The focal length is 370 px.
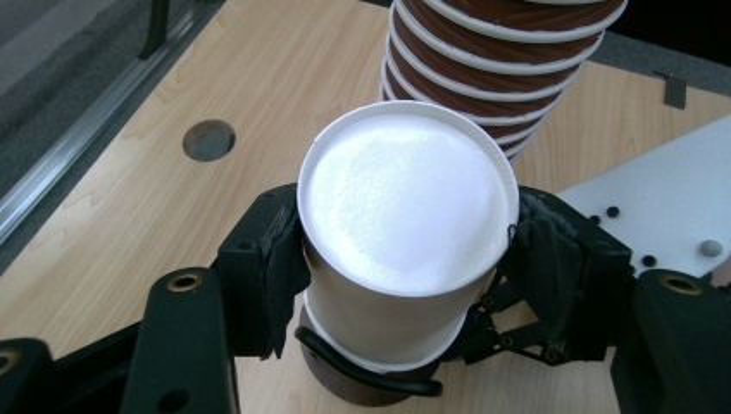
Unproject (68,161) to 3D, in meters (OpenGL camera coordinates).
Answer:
(-0.863, 0.131, -1.080)

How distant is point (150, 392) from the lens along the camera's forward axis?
0.047m

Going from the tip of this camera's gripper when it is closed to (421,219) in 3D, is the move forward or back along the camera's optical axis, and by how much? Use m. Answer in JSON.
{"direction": "back", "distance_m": 0.021}

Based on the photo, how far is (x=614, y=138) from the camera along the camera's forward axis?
1.236 feet

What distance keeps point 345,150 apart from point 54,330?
304 mm

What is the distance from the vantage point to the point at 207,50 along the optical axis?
1.350 feet

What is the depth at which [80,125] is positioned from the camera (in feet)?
3.748

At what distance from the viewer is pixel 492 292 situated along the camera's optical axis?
219 mm

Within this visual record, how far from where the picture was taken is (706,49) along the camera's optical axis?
1.260 metres

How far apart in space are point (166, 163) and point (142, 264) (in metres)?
0.098

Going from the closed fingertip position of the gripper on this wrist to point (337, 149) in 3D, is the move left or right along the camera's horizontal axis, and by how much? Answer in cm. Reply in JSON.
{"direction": "left", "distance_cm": 1.8}

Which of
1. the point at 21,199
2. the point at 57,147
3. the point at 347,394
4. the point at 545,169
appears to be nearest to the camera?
the point at 347,394

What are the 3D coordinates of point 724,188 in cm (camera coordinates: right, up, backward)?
(12.5, 0.6, -12.9)

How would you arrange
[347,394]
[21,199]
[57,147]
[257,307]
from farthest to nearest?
[57,147]
[21,199]
[347,394]
[257,307]

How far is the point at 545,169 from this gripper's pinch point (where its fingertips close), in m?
0.296

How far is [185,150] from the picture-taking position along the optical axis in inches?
13.87

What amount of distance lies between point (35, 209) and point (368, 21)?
1.125 meters

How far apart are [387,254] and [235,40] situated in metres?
0.415

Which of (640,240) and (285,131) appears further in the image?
(285,131)

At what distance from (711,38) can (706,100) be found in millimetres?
1212

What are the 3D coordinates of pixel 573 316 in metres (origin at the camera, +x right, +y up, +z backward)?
(0.041, -0.022, -0.073)

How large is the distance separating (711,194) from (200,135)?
0.373m

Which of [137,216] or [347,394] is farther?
[137,216]

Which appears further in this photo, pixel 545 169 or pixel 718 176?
pixel 545 169

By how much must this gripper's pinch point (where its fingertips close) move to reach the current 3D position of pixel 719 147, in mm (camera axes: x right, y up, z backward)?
(115, 27, -19)

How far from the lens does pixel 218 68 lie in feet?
1.313

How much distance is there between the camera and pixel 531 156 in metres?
0.363
